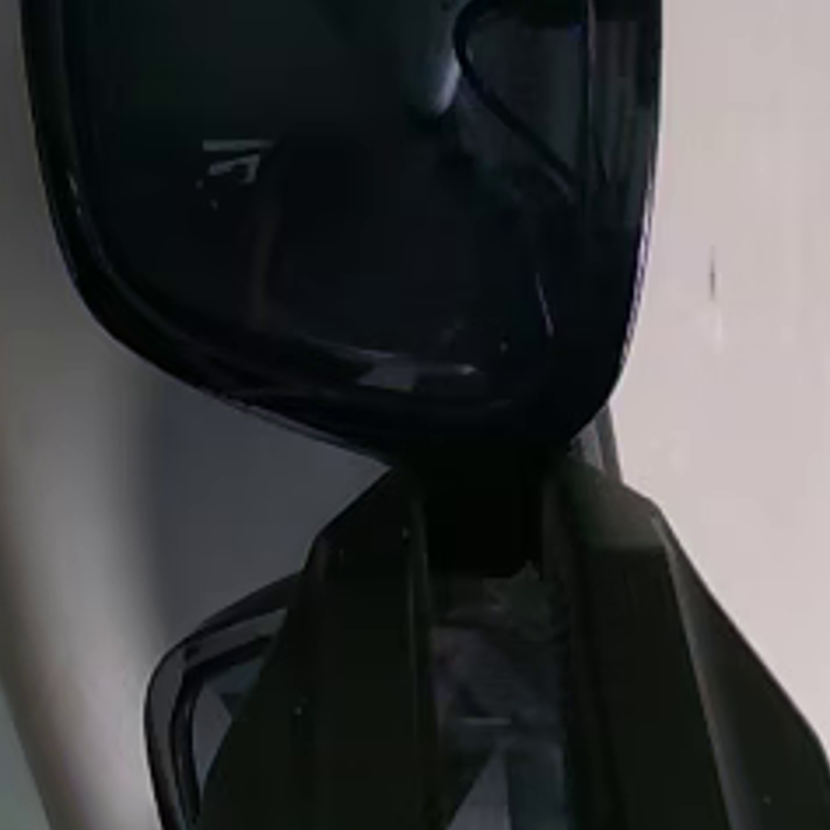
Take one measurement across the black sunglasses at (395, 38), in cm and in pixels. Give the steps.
Actual size ≈ 5.4 cm
Endpoints: (26, 38), (660, 38)
Size in pixels = 660 − 26 = 634 px
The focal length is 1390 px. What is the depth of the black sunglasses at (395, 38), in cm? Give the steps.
Distance from the camera = focal length × actual size ÷ size in pixels = 1390 × 5.4 ÷ 634 = 11.8 cm
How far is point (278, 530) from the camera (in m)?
0.182
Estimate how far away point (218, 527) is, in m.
0.177
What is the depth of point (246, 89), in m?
0.118
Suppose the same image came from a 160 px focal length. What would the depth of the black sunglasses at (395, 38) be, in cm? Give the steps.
Distance from the camera = focal length × actual size ÷ size in pixels = 160 × 5.4 ÷ 634 = 1.4 cm
